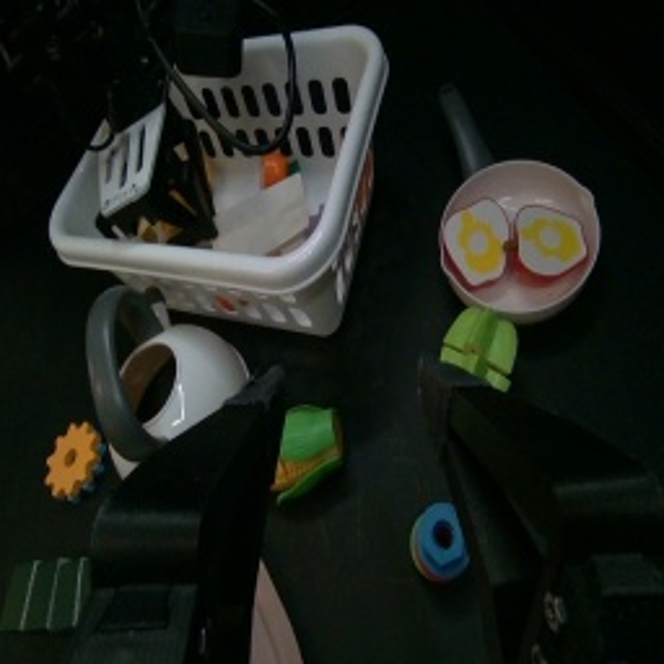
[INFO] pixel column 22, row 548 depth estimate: 13.8 inches
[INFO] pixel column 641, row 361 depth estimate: 10.8 inches
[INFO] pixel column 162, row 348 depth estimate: 12.9 inches
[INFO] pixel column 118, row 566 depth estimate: 2.7 inches
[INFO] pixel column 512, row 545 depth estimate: 4.2 inches
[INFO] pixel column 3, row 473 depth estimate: 15.5 inches
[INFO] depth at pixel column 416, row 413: 11.9 inches
